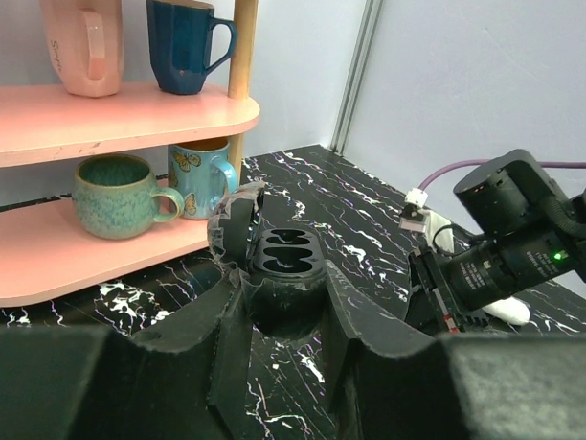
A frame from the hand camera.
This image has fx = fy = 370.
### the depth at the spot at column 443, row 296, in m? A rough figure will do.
approximately 0.37 m

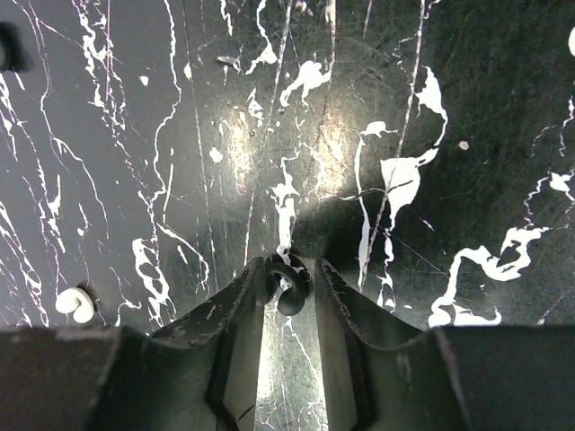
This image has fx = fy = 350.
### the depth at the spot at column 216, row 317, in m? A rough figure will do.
approximately 0.08 m

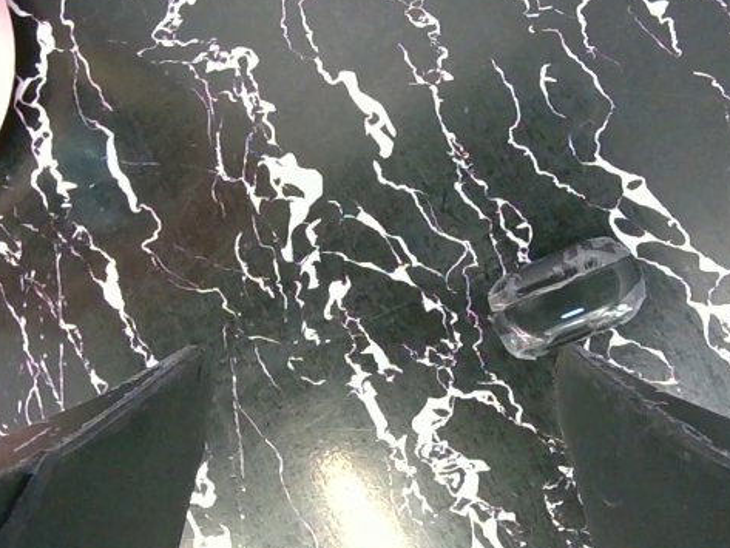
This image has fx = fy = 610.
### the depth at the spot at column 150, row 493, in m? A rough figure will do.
approximately 0.11 m

